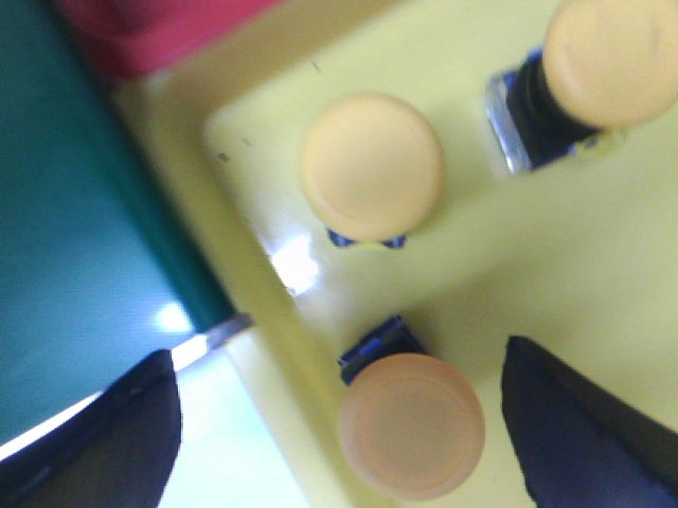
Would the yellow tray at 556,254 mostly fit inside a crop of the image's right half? yes
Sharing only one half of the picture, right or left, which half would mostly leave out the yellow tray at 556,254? left
